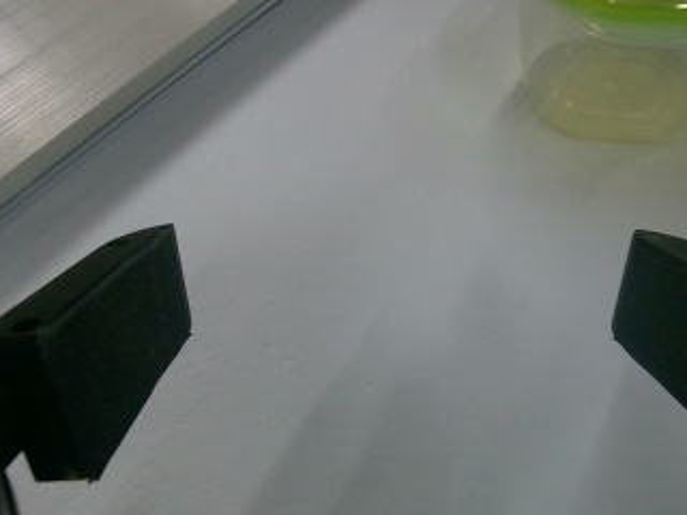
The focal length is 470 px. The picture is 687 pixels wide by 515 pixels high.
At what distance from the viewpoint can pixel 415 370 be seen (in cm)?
14.4

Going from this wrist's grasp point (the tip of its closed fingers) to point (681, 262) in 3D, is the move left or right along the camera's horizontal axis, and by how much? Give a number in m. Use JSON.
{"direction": "right", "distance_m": 0.038}

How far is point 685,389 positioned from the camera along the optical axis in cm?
7.1

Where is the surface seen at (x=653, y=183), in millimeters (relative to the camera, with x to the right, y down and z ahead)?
(116, -28, 168)

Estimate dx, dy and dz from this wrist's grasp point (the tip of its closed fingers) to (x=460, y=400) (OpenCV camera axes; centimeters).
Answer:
(1.9, 4.1, 2.6)

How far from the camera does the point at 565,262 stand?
6.14 inches

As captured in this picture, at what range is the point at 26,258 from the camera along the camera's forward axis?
0.631 feet

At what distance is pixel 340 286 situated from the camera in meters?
0.164

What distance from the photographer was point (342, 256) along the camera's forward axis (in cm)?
17.0

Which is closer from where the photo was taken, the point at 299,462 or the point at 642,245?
the point at 642,245

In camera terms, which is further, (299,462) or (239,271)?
(239,271)

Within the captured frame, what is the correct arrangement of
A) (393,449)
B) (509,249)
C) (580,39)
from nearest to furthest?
(393,449) → (509,249) → (580,39)

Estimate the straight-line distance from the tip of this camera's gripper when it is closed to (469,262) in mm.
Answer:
58

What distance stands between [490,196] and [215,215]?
0.108 metres

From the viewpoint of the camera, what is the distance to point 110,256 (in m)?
0.083

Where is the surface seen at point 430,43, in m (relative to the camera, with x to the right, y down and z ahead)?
(0.044, -0.107, 0.230)

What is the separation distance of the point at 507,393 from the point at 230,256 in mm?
108

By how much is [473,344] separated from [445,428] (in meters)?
0.028

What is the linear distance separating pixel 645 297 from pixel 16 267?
0.703 ft

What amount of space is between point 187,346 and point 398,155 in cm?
11.0

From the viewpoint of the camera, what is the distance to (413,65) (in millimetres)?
223

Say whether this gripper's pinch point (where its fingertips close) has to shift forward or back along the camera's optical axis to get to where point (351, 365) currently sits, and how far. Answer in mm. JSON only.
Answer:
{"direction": "forward", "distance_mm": 37}

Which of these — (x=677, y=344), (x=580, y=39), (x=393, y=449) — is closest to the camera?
(x=677, y=344)

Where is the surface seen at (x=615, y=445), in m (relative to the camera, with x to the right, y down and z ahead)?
(0.075, 0.052, 0.124)

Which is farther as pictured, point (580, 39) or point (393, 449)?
point (580, 39)

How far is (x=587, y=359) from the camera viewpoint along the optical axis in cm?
13.8

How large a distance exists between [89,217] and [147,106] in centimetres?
6.8
